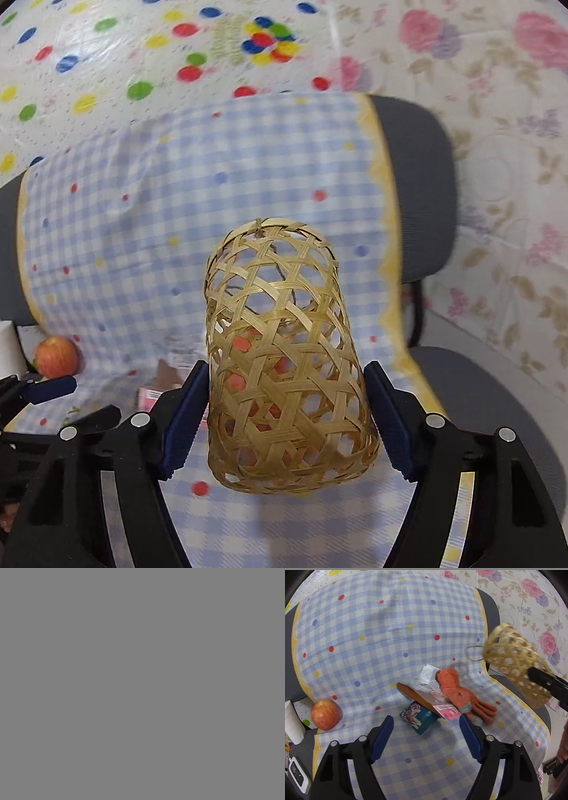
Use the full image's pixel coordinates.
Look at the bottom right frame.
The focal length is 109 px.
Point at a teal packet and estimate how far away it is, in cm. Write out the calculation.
Location: (419, 717)
Endpoints: (410, 725), (426, 708)
Apparent size = √((426 − 410)² + (725 − 708)²) = 23 px
Real size ≈ 4.2 cm
Depth = focal length × real size ÷ apparent size = 109 × 4.2 ÷ 23 = 19.9 cm
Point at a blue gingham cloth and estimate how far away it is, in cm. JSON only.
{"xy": [384, 640], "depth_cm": 20.2}
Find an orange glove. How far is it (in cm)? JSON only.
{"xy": [454, 690], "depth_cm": 25.5}
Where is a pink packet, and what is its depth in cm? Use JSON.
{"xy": [447, 711], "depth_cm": 16.5}
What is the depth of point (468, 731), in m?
0.09
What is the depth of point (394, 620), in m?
0.19
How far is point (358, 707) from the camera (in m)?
0.24
